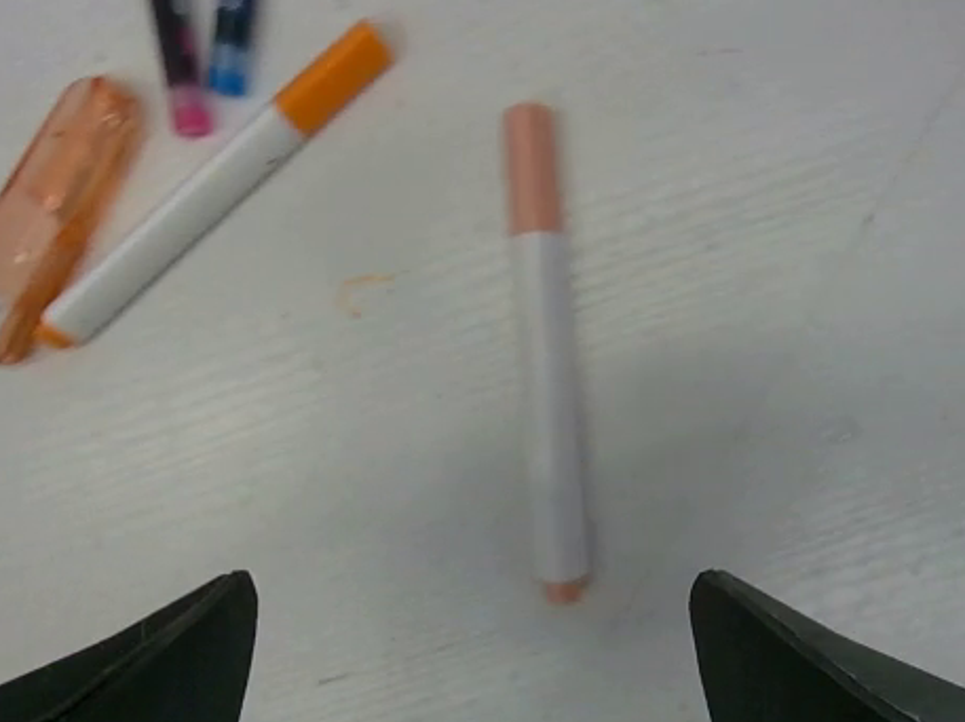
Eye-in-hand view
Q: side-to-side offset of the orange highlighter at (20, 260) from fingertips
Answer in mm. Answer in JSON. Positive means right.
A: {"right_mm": -123}
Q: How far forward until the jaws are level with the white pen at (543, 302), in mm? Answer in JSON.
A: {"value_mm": 82}
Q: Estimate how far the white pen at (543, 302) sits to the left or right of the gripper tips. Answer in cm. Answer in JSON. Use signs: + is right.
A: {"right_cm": 1.7}
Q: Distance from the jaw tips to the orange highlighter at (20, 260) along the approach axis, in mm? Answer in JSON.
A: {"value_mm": 102}
